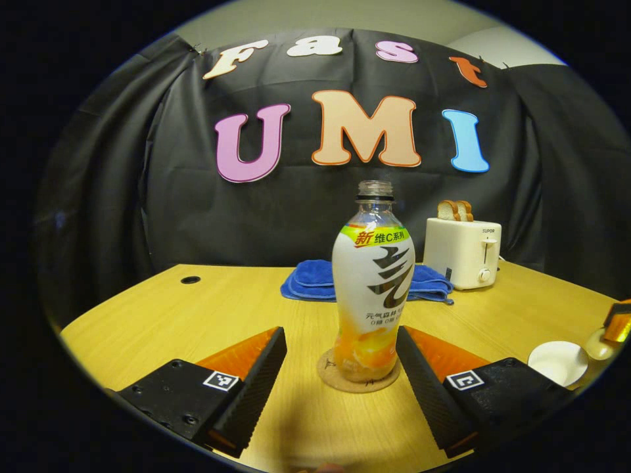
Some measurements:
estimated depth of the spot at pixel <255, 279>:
49.7 centimetres
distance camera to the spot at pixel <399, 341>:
13.0 centimetres
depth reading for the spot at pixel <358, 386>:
14.8 centimetres
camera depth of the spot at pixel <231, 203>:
62.3 centimetres
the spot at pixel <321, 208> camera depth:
61.8 centimetres
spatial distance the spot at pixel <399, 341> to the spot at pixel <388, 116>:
70.8 centimetres
